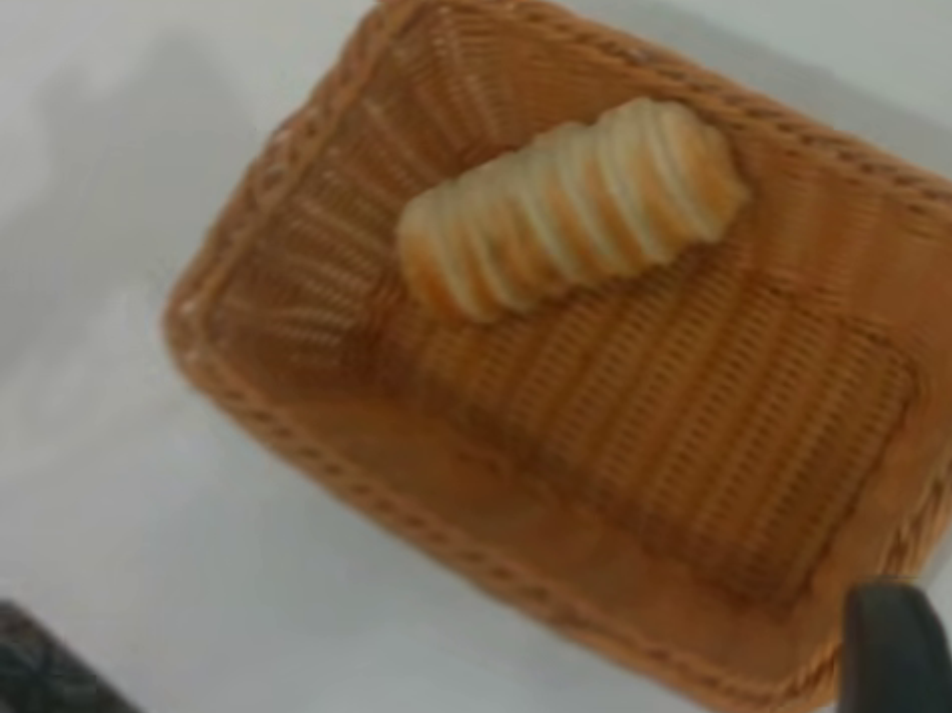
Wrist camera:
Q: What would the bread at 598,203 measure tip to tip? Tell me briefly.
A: 140 mm, roughly.
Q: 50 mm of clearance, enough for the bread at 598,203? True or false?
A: False.
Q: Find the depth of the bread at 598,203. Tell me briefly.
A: It's about 462 mm away.
